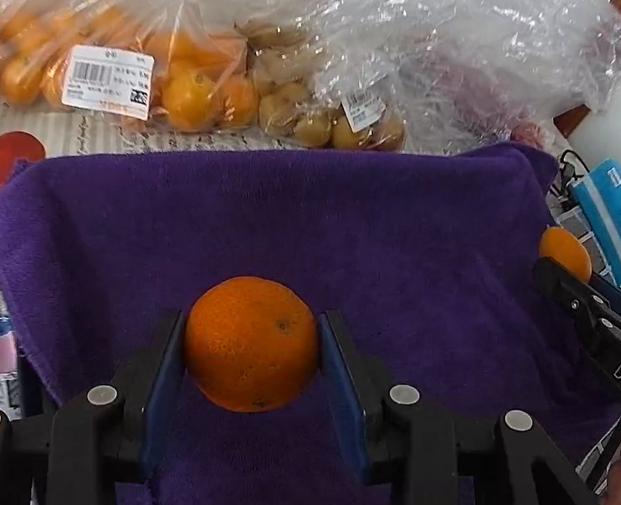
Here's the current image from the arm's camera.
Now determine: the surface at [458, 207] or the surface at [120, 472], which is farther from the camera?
the surface at [458, 207]
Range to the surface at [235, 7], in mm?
203mm
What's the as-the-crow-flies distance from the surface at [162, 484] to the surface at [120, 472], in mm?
79mm
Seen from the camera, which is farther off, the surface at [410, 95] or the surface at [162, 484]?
the surface at [410, 95]
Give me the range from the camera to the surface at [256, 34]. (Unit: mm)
230mm
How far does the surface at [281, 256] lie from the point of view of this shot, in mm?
192mm
